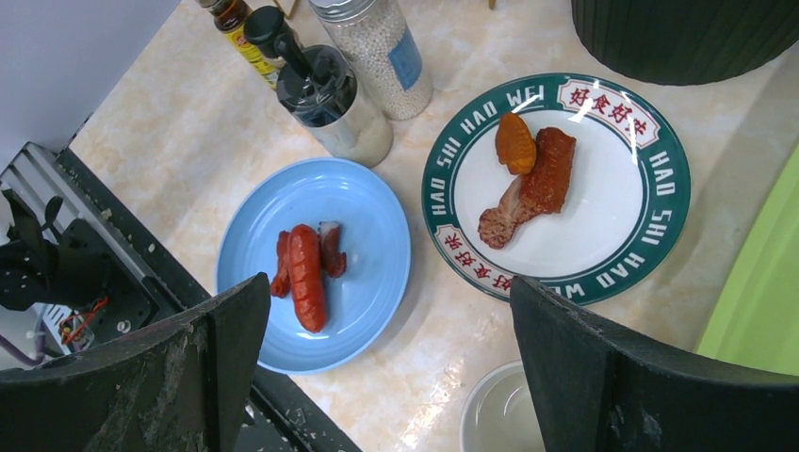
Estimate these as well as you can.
**In which direction and by how much should the end effector translate sideways to align with the green-rimmed plate at column 660, row 188? Use cm. Answer in JSON. Use signs: + is right.**
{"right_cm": 19.9}

**gap between jaw tips and the blue plate at column 367, row 217? Use cm. Answer in JSON.**
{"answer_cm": 23.6}

**How far is the green-rimmed plate at column 660, row 188 beyond where the jaws currently end, along the gripper axis? Use cm. Answer in JSON.**
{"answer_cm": 13.7}

